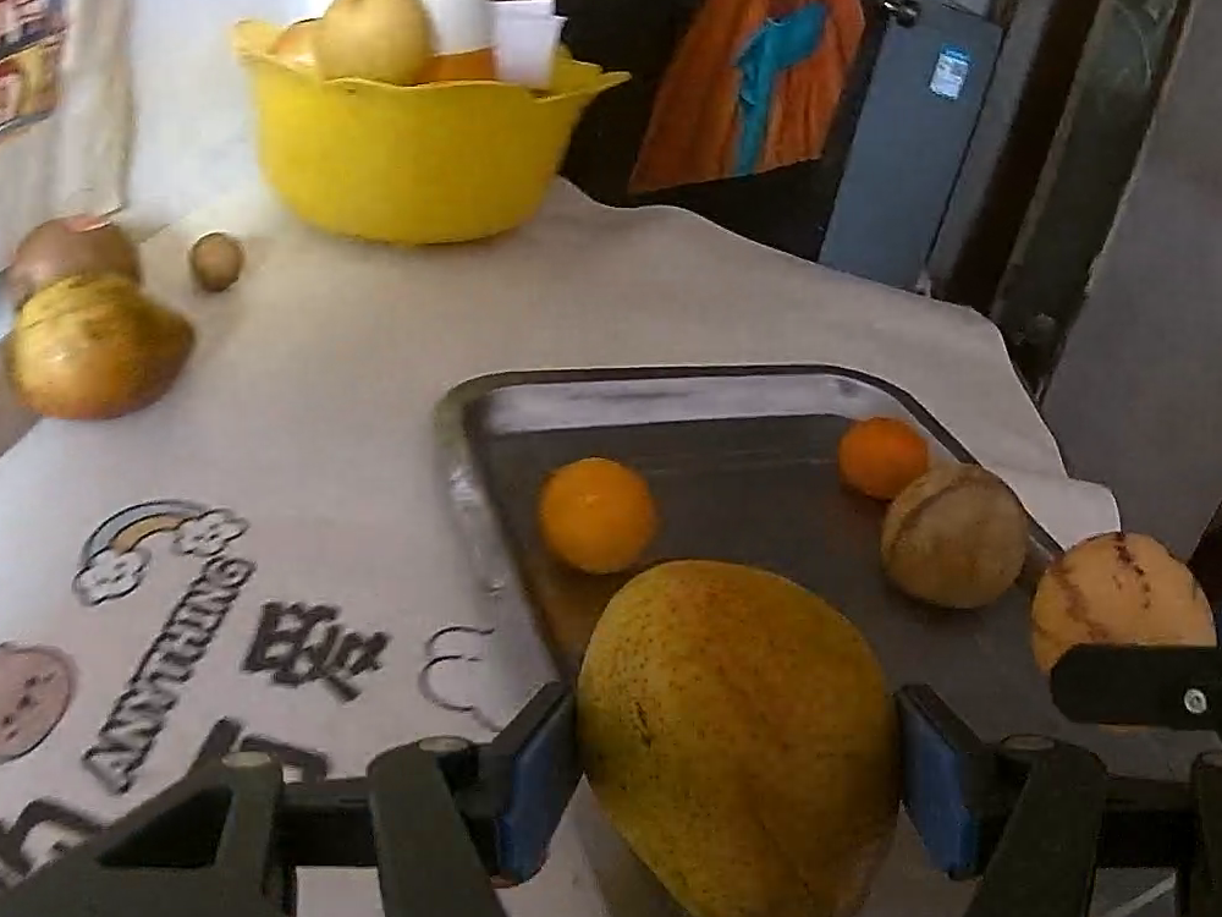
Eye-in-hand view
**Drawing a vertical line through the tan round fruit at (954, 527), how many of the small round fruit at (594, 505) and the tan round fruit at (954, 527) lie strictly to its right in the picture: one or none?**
none

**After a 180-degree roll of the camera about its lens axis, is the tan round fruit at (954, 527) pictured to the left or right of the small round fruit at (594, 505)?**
left

